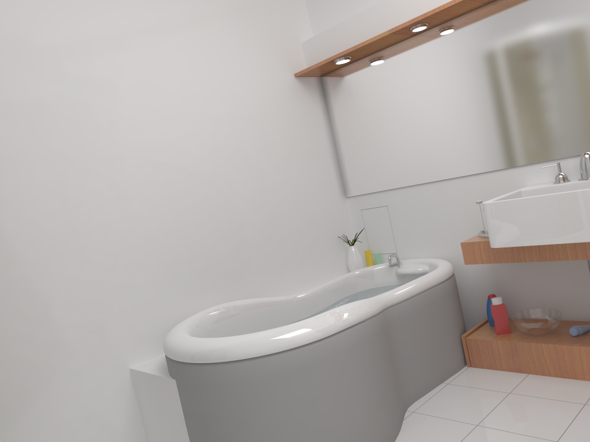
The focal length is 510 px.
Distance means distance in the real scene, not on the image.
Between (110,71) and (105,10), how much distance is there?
32 cm

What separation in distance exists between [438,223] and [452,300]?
57 cm

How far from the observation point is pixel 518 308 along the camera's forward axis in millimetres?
2959

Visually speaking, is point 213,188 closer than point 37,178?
No

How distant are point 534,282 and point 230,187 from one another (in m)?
1.82

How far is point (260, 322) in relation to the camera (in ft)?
9.36

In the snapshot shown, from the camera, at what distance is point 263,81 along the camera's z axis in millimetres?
3293

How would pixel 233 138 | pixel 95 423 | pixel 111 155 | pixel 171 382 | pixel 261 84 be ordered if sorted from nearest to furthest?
pixel 171 382
pixel 95 423
pixel 111 155
pixel 233 138
pixel 261 84

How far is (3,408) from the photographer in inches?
84.1

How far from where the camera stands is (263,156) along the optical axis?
3.23 m

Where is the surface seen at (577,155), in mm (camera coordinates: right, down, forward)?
(1425, -330, 2581)

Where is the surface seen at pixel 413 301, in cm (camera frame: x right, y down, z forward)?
(61, 42, 264)

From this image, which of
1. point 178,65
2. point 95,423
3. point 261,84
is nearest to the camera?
point 95,423

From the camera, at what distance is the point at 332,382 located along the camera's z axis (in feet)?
6.60

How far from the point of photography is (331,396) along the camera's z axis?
201 cm

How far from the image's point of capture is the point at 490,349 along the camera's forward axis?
274 centimetres

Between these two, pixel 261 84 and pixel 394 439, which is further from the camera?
pixel 261 84

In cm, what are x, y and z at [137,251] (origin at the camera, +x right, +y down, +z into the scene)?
(-80, 15, 260)

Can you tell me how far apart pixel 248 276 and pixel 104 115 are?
1.20 meters

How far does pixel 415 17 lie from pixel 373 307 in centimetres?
160

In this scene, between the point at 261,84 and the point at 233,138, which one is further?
the point at 261,84

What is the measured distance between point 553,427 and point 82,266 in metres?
2.18

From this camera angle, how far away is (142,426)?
2.53 meters
